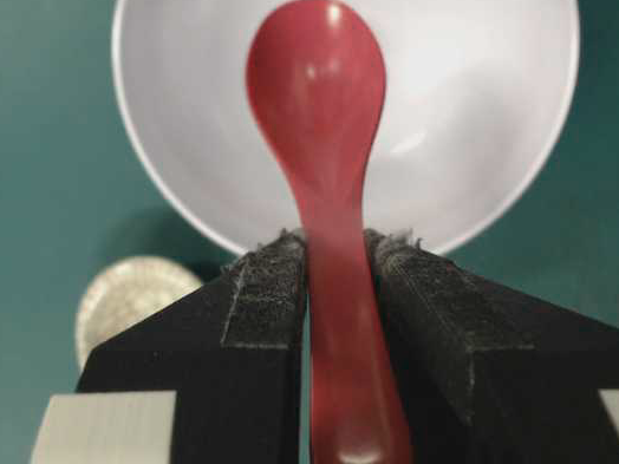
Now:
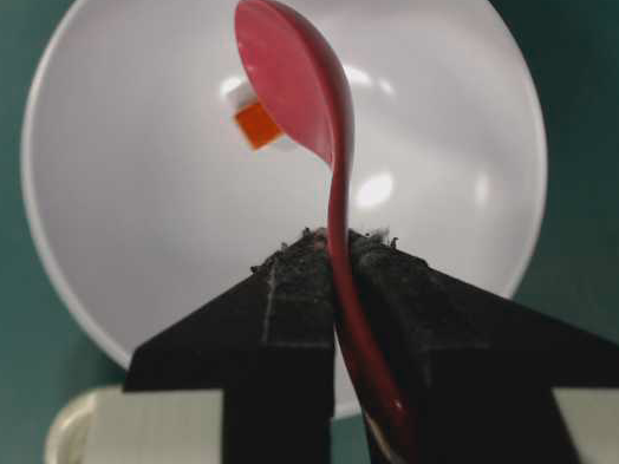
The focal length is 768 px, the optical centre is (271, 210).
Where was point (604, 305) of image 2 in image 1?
[612, 228]
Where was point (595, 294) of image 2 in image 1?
[605, 218]
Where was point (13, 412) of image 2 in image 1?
[45, 285]
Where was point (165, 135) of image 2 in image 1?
[226, 22]
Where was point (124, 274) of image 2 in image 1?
[176, 134]
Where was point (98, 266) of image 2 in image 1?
[155, 120]
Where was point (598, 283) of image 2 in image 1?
[608, 207]
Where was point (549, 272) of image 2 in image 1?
[564, 192]
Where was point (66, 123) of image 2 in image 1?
out of view
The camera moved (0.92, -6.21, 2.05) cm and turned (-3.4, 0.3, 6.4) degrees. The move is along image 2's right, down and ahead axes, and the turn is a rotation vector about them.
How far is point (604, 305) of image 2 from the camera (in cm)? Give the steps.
Same point in image 1: (612, 228)
Lens distortion: small
With the camera's turn undone = (612, 228) rotated by (3.4, -0.3, -6.4) degrees = (605, 145)
Parallax in y = 145 - 305 = -160 px
Pixels from centre = 145 - 210 = -65 px
Depth = (focal length * move down - pixels from centre * move ahead) / parallax = (768 * (-6.21) - (-65) * 2.05) / (-160) = (-4769.28 - (-133.25)) / (-160) = -4636.03 / (-160) = 29.0 cm
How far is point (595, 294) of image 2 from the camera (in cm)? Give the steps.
Same point in image 1: (605, 218)
Lens distortion: small
With the camera's turn undone = (605, 218) rotated by (3.4, -0.3, -6.4) degrees = (597, 135)
Parallax in y = 135 - 294 = -159 px
Pixels from centre = 135 - 210 = -75 px
Depth = (focal length * move down - pixels from centre * move ahead) / parallax = (768 * (-6.21) - (-75) * 2.05) / (-159) = (-4769.28 - (-153.75)) / (-159) = -4615.53 / (-159) = 29.0 cm
